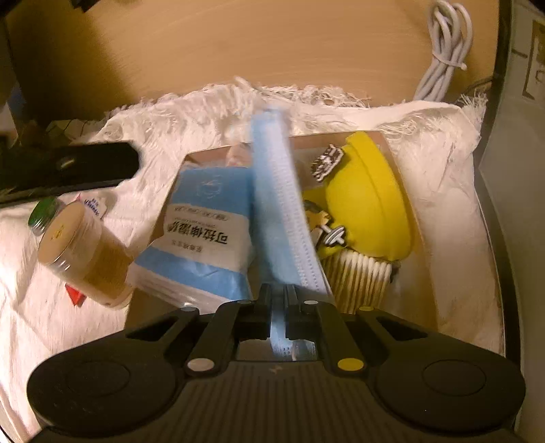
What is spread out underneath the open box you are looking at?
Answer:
A white cloth with a fringed edge is spread out underneath it.
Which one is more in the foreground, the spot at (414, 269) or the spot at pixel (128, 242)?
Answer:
The spot at (414, 269)
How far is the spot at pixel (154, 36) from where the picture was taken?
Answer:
Roughly 23.9 cm
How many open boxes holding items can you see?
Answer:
Just one
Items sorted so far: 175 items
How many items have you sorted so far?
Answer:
175 items
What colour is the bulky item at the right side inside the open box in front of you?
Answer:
The bulky item at the right side is yellow.
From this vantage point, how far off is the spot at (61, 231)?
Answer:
Roughly 16.5 cm
